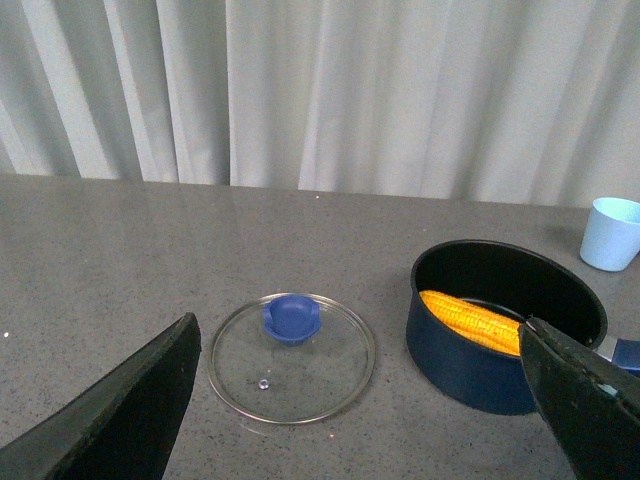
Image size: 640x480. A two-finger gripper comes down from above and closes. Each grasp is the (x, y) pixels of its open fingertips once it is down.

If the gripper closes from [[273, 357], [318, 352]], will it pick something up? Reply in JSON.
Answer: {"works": false, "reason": "too_narrow"}

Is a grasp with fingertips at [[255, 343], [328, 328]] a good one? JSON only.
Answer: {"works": true}

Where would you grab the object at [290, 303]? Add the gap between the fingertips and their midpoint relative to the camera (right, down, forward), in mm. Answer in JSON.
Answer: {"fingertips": [[253, 339], [331, 336]], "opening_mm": 75, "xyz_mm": [-25, 89, 390]}

